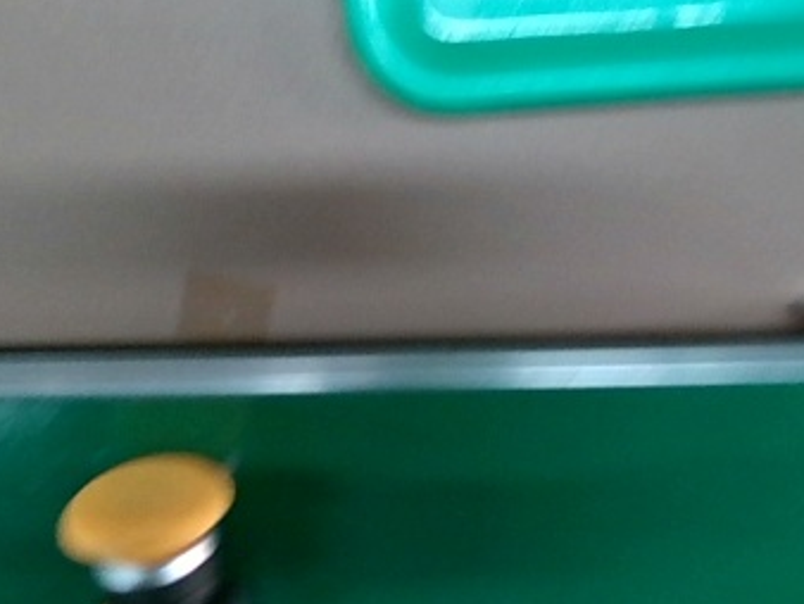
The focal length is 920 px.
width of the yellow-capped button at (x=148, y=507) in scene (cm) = 4
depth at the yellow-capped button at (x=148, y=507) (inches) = 9
